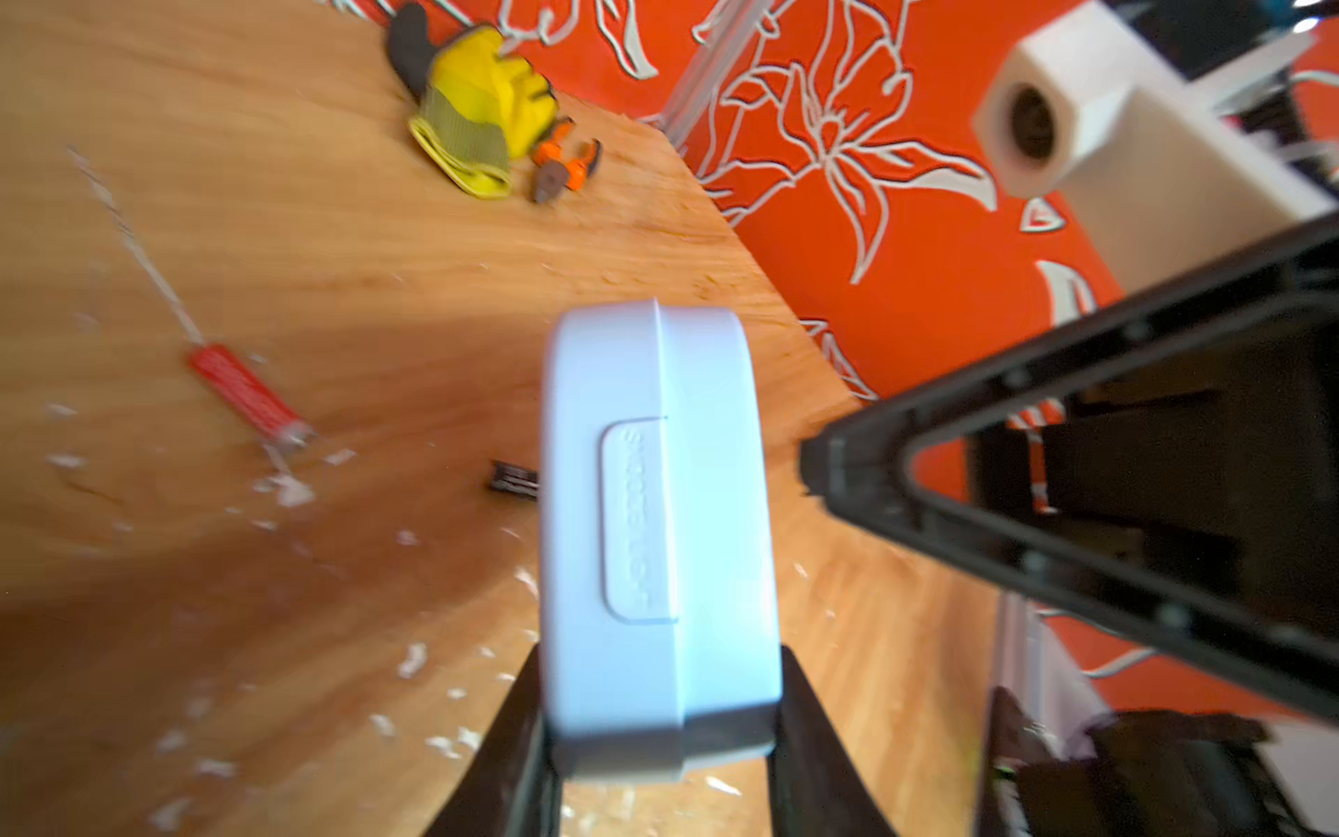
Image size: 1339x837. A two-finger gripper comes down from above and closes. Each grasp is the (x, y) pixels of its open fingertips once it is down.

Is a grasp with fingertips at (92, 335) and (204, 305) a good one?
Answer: No

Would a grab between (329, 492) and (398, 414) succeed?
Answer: No

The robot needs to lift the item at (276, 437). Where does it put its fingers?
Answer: [[201, 431], [294, 386]]

